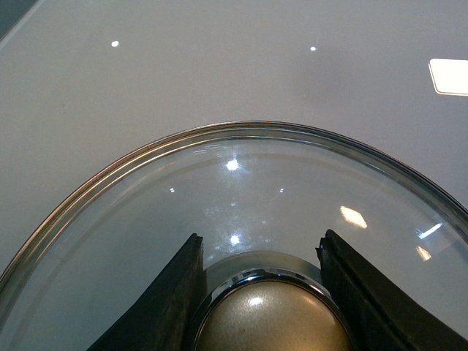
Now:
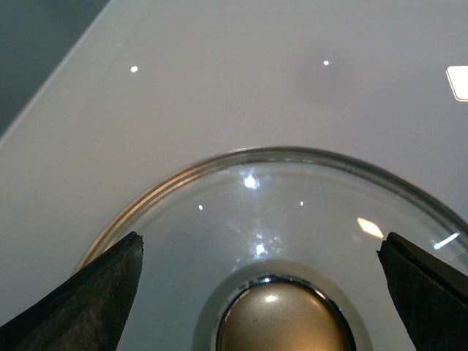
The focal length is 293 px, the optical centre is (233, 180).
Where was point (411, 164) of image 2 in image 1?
[404, 146]
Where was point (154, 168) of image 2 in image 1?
[120, 141]
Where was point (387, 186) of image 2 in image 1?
[380, 168]
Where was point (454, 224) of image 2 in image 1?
[449, 210]
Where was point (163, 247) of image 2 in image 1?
[130, 232]
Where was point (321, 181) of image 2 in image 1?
[310, 161]
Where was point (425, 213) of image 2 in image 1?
[419, 198]
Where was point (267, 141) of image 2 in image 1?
[250, 115]
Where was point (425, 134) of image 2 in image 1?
[418, 114]
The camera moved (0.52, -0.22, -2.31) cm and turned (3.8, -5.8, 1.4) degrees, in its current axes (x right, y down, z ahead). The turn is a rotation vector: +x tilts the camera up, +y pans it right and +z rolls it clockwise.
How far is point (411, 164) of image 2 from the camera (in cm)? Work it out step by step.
Match in image 1: (404, 146)
Lens distortion: small
With the camera's turn undone = (404, 146) rotated by (-3.8, 5.8, -1.4) degrees = (444, 159)
Disparity in x = 444 - 411 = 33 px
Pixels from centre = 444 - 233 = 211 px
Depth = (focal length * move right - pixels from centre * move ahead) / disparity = (293 * 0.52 - 211 * (-2.31)) / 33 = (152.36 - (-487.41)) / 33 = 639.77 / 33 = 19.4 cm
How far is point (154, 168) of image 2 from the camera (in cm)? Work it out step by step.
Match in image 1: (120, 141)
Lens distortion: small
With the camera's turn undone = (120, 141) rotated by (-3.8, 5.8, -1.4) degrees = (153, 164)
Disparity in y = 164 - 168 = -4 px, too small to triangulate
Estimated depth ≈ 22.4 cm
